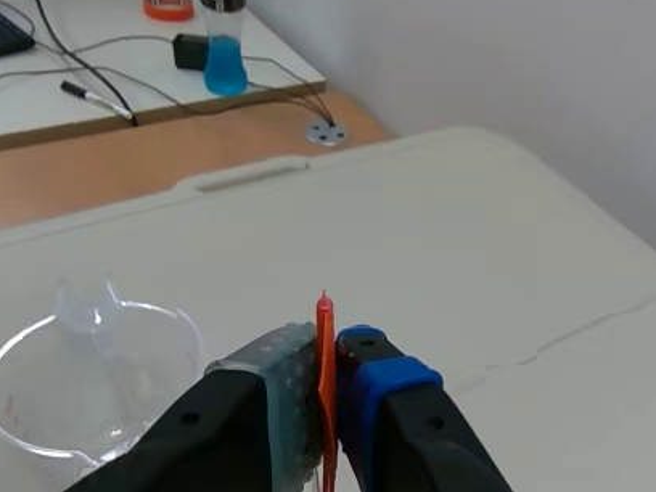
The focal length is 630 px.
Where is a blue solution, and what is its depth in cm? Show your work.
Position in the image: (224, 69)
Opposite edges: (225, 36), (225, 94)
Apparent size = 94 - 36 = 58 px
True size ≈ 8.6 cm
Distance from the camera = focal length × true size / apparent size = 630 × 8.6 / 58 = 93.4 cm
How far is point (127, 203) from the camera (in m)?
0.483
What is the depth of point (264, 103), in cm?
102.9
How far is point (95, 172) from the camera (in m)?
0.846
